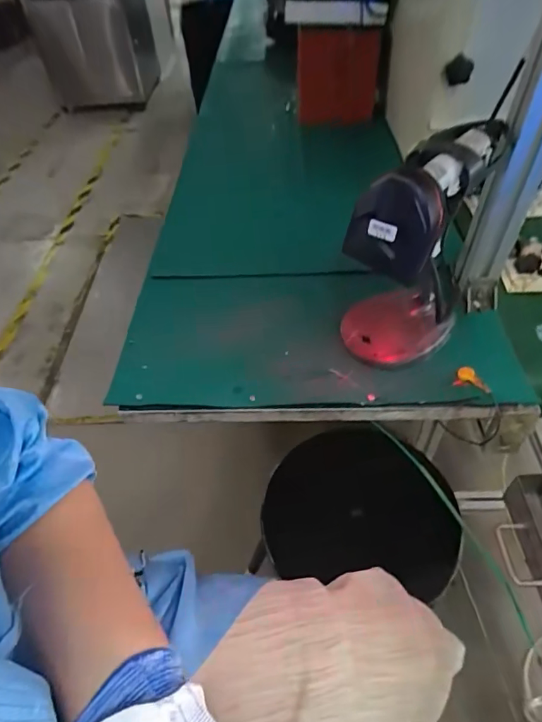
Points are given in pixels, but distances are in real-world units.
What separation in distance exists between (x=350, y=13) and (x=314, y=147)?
9.95 inches

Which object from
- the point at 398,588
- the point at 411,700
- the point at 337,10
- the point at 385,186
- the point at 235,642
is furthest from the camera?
the point at 337,10

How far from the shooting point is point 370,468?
2.625ft

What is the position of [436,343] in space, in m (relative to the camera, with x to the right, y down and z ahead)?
(0.187, -0.020, 0.529)

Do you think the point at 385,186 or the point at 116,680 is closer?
the point at 116,680

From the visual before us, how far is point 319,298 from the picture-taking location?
0.608m

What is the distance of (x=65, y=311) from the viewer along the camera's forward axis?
5.841 ft

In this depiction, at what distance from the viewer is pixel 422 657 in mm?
482

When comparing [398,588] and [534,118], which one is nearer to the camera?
[534,118]

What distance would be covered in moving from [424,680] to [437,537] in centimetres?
27.0

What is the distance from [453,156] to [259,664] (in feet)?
1.601

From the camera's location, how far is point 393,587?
52.6 centimetres

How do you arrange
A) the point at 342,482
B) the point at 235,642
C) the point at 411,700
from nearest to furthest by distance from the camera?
the point at 235,642, the point at 411,700, the point at 342,482

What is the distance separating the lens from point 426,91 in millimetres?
1021

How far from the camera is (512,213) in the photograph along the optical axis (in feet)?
1.674

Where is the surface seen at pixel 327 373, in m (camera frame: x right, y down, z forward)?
(0.062, 0.014, 0.515)

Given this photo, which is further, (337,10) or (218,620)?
(337,10)

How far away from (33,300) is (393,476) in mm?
1564

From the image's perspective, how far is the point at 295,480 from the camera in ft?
2.713

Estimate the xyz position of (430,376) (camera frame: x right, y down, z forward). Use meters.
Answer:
(0.174, 0.017, 0.508)

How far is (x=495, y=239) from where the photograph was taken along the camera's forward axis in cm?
53.4

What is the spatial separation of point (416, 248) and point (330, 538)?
564mm

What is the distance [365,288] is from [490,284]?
0.150 metres
